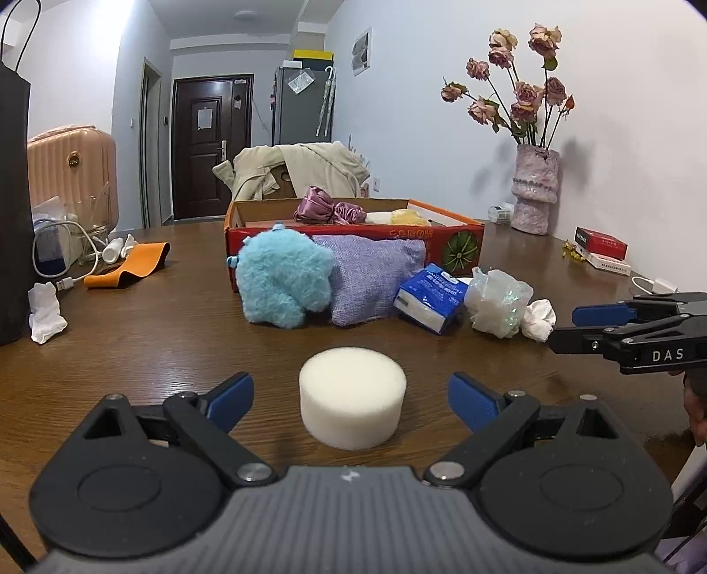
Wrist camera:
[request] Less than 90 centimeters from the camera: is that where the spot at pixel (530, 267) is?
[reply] Yes.
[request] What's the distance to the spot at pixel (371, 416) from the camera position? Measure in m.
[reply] 0.157 meters.
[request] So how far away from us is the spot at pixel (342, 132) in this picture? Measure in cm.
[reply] 265.7 centimeters.
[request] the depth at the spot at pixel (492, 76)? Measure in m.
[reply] 0.910 meters.
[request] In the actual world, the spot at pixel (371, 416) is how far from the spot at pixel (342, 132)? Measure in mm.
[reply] 2912 millimeters.
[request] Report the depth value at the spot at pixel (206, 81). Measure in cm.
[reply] 363.1 centimeters.
